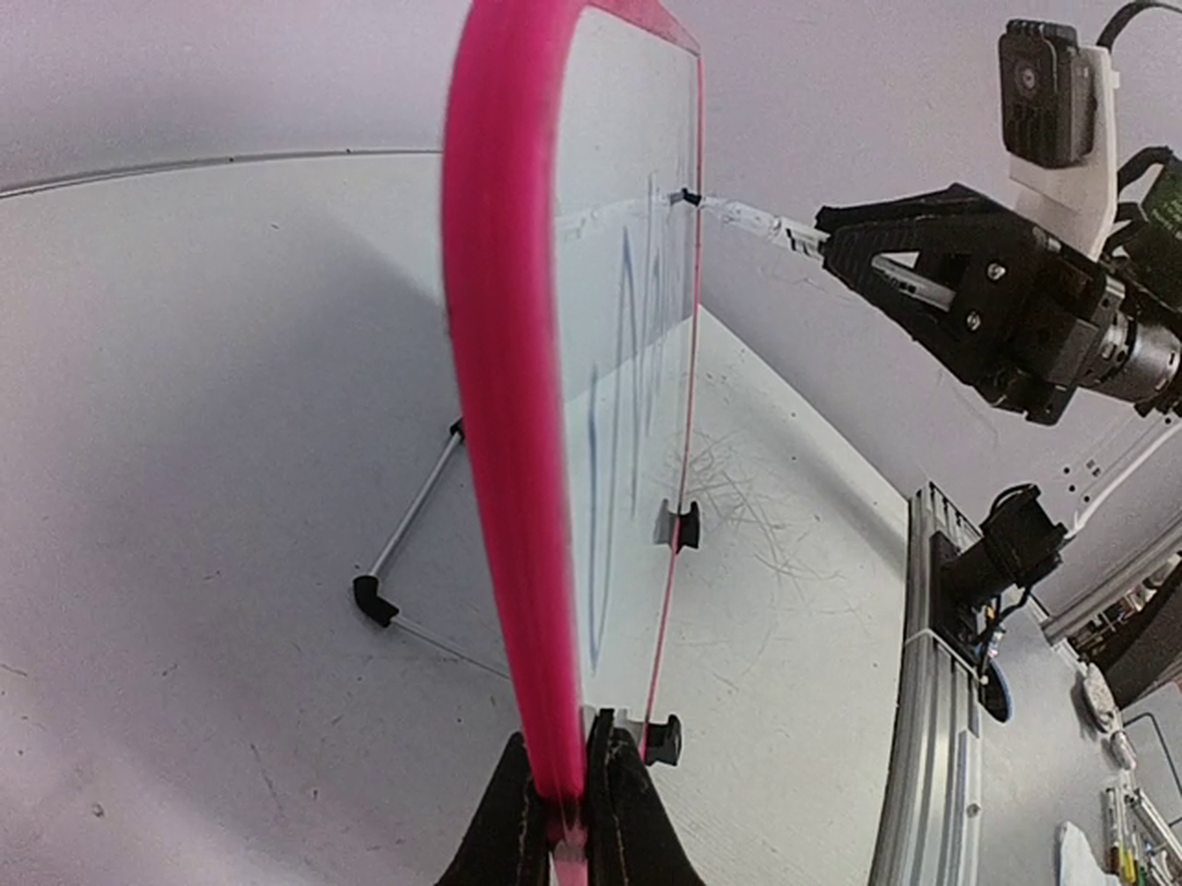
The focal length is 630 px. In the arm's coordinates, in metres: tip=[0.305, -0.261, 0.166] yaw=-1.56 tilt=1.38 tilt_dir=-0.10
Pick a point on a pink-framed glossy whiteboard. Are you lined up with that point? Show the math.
Pink-framed glossy whiteboard: pixel (551, 466)
Where the gripper would land if it went straight down: (356, 877)
Offset right in the image ≈ -0.036 m (measured in the arm's xy plane; from this camera angle, the point appears right of the landing spot)
Offset up in the image ≈ -0.008 m (measured in the arm's xy plane; from this camera angle, the point appears above the landing spot)
Image right, in the arm's axes = (cos(yaw), sin(yaw)) = (cos(-1.56), sin(-1.56)) = (0.011, -1.000)
Image up, in the arm's axes = (-sin(yaw), cos(yaw)) = (1.000, 0.011)
Move = offset right × image right + offset up × image up = -0.036 × (0.011, -1.000) + (-0.008) × (1.000, 0.011) = (-0.008, 0.036) m
Target = tip + move = (0.305, -0.261) + (-0.008, 0.036) = (0.297, -0.225) m
Length of the move = √((-0.008)² + 0.036²) = 0.037 m
Lined up (within 0.02 m)? 0.037 ≥ 0.02, so no
